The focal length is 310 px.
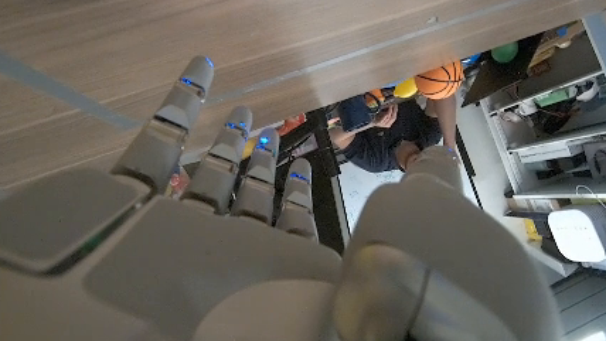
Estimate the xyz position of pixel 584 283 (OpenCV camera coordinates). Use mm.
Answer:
(2226, 820, 2483)

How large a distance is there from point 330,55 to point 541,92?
2439mm

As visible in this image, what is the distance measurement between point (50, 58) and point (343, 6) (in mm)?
241

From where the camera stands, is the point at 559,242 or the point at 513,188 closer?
the point at 559,242

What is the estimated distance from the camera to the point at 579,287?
2.45 meters

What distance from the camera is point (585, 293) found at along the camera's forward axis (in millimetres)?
2388

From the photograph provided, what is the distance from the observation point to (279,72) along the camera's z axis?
40.5cm

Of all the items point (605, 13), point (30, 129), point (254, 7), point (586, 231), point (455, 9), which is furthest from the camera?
point (586, 231)

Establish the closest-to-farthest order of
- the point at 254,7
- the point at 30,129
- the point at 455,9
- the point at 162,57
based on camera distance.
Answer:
the point at 254,7, the point at 162,57, the point at 30,129, the point at 455,9

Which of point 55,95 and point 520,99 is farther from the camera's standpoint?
point 520,99

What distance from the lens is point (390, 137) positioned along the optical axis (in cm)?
149.5

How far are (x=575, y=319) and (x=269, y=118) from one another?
270.9 cm

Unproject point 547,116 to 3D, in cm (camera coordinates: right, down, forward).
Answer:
(183.2, -37.6, 227.1)

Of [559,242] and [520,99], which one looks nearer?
[559,242]

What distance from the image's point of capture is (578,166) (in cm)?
212.9

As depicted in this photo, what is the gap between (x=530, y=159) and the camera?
2.33m

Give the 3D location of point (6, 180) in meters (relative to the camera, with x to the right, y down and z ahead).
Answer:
(-0.394, 0.010, 0.433)

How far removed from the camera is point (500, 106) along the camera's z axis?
7.912ft

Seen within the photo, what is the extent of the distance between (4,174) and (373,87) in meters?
0.62

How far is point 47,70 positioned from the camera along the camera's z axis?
0.24 m

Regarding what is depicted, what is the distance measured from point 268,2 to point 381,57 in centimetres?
29.4

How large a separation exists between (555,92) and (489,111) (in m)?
0.49

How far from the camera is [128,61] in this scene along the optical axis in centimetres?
26.1
